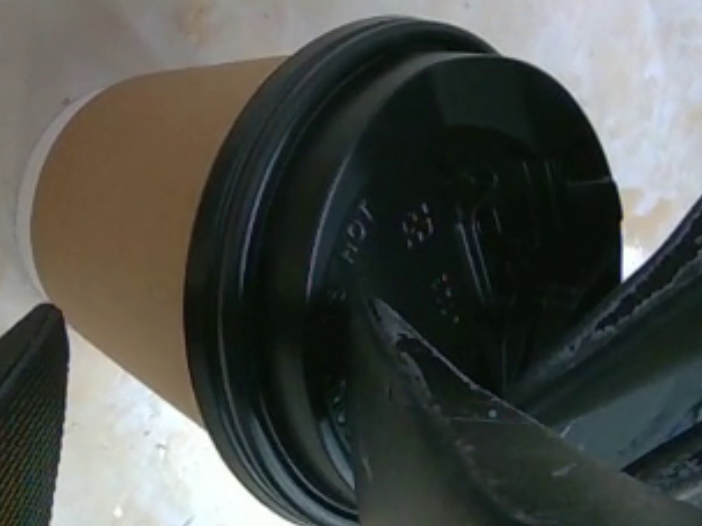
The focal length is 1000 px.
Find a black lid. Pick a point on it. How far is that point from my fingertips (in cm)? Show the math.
Where the fingertips would meet: pixel (204, 327), depth ~ 14.9 cm
Black lid: pixel (408, 179), depth ~ 15.6 cm
Ahead = object depth - fingertip depth = 15.6 - 14.9 = 0.7 cm
Right of the fingertips ~ 3.2 cm
Down from the fingertips ~ -2.2 cm
Straight-line distance = sqrt(ahead**2 + right**2 + down**2) = sqrt(0.7**2 + 3.2**2 + (-2.2)**2) = 3.9 cm
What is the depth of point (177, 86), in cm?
19.3
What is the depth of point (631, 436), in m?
0.155
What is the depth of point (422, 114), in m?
0.155
